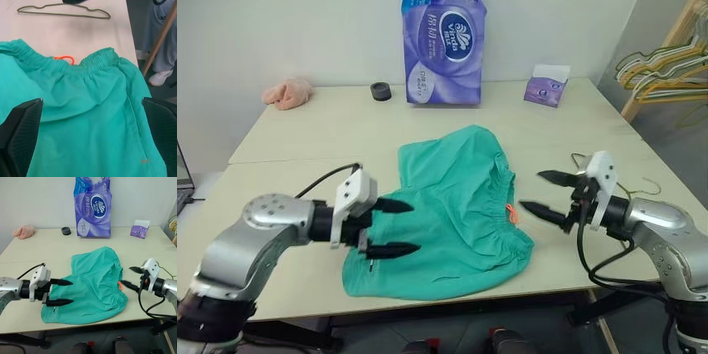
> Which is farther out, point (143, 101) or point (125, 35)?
Point (125, 35).
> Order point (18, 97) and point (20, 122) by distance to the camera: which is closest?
Point (20, 122).
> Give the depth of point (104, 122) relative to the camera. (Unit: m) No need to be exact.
0.21 meters.
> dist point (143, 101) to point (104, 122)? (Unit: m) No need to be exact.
0.11 meters.
